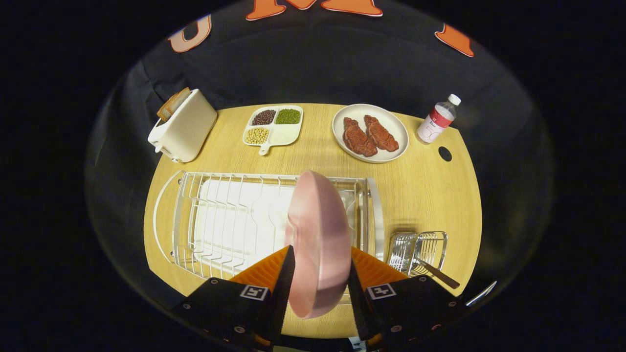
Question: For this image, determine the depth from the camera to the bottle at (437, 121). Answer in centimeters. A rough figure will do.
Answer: 27 centimeters

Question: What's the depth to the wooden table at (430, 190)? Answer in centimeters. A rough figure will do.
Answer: 31 centimeters

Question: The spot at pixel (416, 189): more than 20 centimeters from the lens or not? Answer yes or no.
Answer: Yes

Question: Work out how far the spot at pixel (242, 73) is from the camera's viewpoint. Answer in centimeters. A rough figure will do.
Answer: 37 centimeters

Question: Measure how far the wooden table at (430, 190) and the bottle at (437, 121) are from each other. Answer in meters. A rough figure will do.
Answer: 0.19 meters

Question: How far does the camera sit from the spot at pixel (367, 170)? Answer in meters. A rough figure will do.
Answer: 0.34 meters

